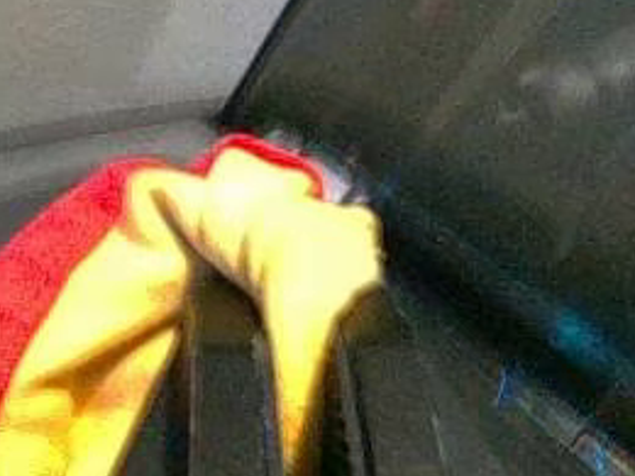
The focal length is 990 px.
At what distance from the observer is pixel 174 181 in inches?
4.42

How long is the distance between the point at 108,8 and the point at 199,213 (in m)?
0.42

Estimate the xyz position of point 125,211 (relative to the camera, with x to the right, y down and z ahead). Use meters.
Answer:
(-0.022, -0.003, 0.110)

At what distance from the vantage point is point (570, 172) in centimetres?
33.7

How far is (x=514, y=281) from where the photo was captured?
0.35 meters

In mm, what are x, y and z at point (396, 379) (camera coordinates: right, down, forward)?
(6, 11, 84)

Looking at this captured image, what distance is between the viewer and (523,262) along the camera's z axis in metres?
0.35

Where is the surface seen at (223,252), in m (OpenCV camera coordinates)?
(-0.010, 0.001, 0.102)

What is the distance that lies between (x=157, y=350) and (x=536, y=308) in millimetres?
259

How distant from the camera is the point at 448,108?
1.145 ft

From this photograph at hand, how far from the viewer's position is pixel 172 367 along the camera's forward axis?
0.290 ft

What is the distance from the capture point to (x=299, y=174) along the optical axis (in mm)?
117

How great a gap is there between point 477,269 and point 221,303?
260mm

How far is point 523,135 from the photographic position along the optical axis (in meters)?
0.34

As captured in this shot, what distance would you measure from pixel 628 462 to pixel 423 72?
0.461 feet

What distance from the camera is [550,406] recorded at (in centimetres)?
33.3

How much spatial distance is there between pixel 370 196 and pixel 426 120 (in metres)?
0.03
